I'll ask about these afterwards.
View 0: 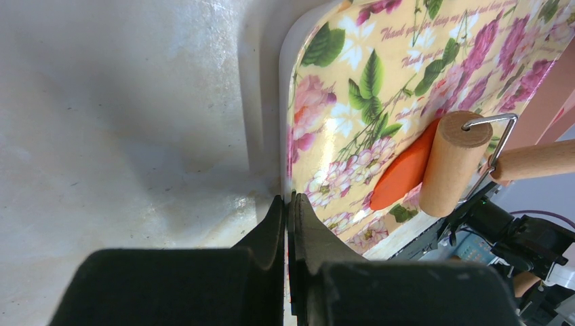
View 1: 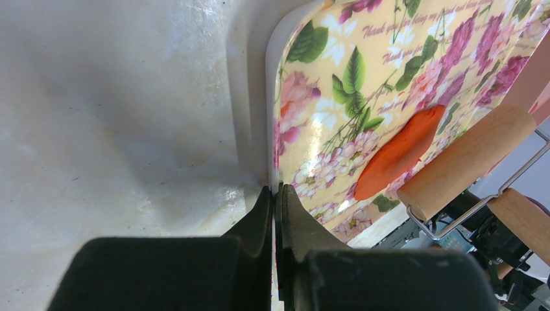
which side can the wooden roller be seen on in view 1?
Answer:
Right
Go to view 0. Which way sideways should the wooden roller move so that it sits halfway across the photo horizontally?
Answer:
Left
